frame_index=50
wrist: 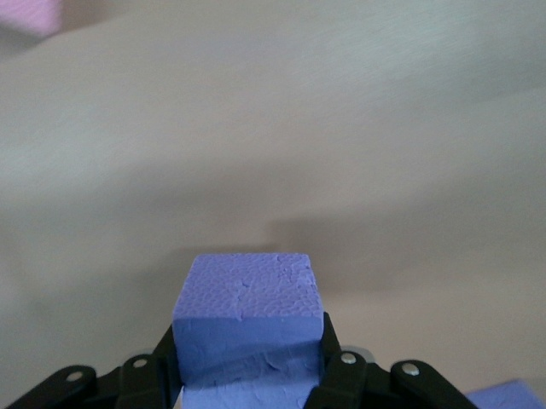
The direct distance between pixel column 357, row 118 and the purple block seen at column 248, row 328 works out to 6in.
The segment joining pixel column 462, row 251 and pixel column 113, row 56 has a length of 11in.
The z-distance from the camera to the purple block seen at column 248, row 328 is 5in.
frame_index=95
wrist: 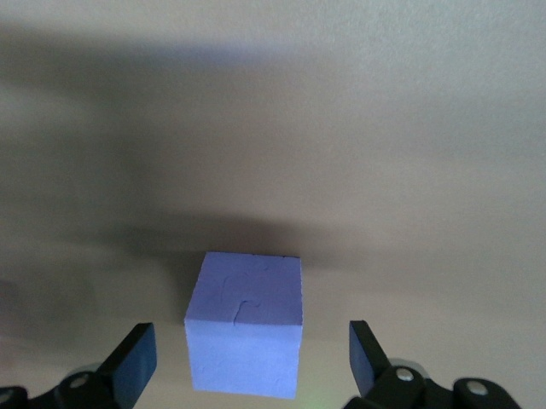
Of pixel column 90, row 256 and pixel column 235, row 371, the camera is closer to pixel column 235, row 371.
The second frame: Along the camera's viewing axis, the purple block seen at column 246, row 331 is 7in out.
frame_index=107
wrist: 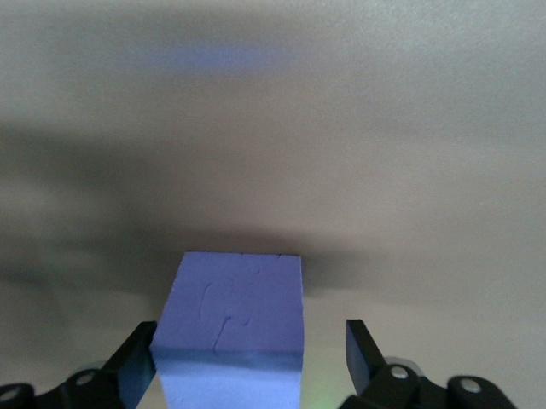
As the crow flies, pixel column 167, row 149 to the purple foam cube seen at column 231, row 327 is 3in.
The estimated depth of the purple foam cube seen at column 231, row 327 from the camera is 5in.
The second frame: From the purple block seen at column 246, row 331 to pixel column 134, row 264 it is 4in.
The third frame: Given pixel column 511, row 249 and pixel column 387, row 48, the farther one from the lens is pixel column 511, row 249.
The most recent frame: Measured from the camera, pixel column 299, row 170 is 6in away.
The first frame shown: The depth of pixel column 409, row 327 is 10in.
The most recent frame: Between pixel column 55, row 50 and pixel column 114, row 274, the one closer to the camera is pixel column 55, row 50.
